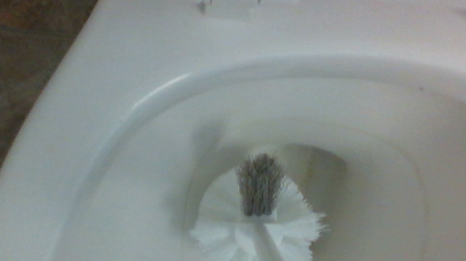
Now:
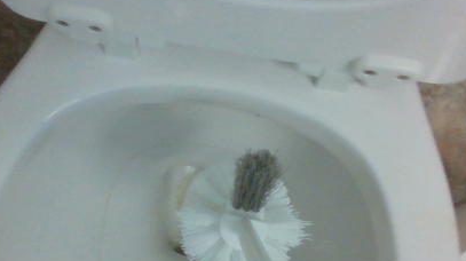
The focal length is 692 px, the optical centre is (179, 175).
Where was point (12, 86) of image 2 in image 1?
[71, 70]
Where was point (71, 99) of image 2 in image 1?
[159, 84]
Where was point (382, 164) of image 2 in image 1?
out of view
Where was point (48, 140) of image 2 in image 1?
[124, 142]
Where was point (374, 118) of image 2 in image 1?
out of view
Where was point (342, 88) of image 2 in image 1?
out of view
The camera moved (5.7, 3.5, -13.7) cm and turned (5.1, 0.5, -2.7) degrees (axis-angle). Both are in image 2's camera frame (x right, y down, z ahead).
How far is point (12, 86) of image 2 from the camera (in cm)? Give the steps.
In image 1: (71, 70)
Lens distortion: small
With the camera's turn undone = (71, 70) rotated by (-5.1, -0.5, 2.7) degrees = (69, 127)
Disparity in x = 69 − 12 = 57 px
Pixels from centre = 69 − 179 = -110 px
Depth = (focal length × move right − pixels from centre × move ahead) / disparity = (692 × 5.7 − (-110) × (-13.7)) / 57 = (3944.4 − 1507) / 57 = 2437.4 / 57 = 42.8 cm
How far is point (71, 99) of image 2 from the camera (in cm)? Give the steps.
In image 1: (159, 84)
Lens distortion: small
With the camera's turn undone = (159, 84) rotated by (-5.1, -0.5, 2.7) degrees = (156, 145)
Disparity in x = 156 − 71 = 85 px
Pixels from centre = 156 − 179 = -23 px
Depth = (focal length × move right − pixels from centre × move ahead) / disparity = (692 × 5.7 − (-23) × (-13.7)) / 85 = (3944.4 − 315.1) / 85 = 3629.3 / 85 = 42.7 cm
